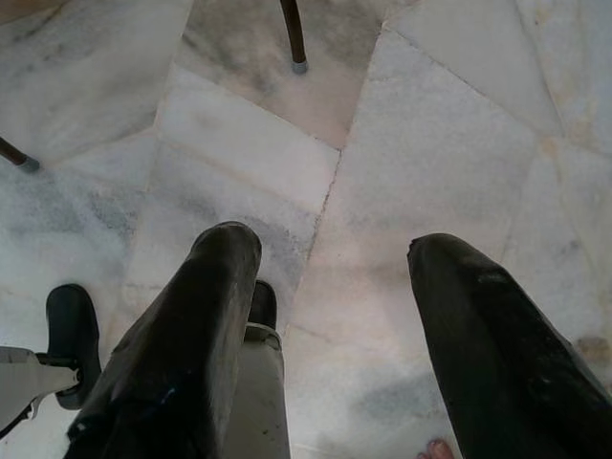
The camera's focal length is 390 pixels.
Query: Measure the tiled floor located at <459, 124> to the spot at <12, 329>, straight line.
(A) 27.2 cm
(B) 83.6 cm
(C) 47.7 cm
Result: B
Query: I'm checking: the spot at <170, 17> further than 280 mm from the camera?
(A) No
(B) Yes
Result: B
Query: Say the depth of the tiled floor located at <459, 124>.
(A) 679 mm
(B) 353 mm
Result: A
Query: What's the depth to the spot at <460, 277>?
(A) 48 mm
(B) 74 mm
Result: B
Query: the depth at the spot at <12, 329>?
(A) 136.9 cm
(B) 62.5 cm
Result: B
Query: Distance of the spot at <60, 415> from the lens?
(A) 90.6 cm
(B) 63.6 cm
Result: B
